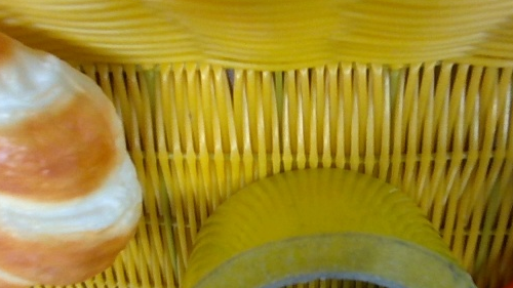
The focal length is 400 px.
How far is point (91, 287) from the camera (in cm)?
18.6
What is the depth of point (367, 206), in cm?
13.2
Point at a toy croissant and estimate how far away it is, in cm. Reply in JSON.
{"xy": [26, 158], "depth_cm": 10.6}
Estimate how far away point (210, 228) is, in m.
0.151
